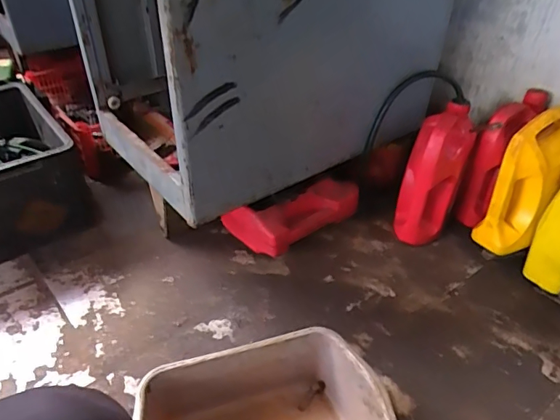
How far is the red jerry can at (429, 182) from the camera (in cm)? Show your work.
Edge pixels: (458, 104), (407, 244)
Real span ~ 31.6 cm
Span in pixels = sqrt((458 - 407)**2 + (244 - 104)**2) = 149 px
Focal length ~ 480 px
Depth = focal length * real span / span in pixels = 480 * 31.6 / 149 = 101.8 cm
